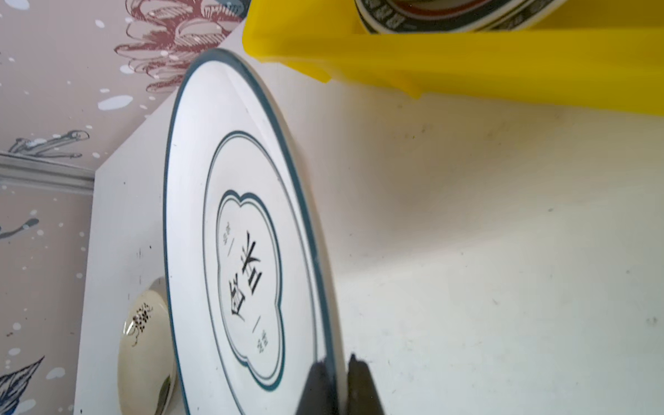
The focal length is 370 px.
From the look of it, the point at column 533, row 237 is 21.5 cm from the camera.
From the viewpoint of this photo, the point at column 54, row 174 is 76.2 cm away.
Measured in 3D, the distance from the point at column 101, row 126 to the point at column 183, row 128 is 59.1 cm.
Out of the point at column 101, row 126 and the point at column 183, row 128, the one further from the camera is the point at column 101, row 126.
The distance between the lens and the point at column 87, row 118 is 63.8 cm.
The estimated depth of the point at column 475, row 6 from the camera is 21.1 cm.
The distance from the camera to the point at column 181, row 249 is 22.0 cm.
Straight-line distance, the point at column 54, row 174 to the point at column 533, row 237: 87.4 cm.
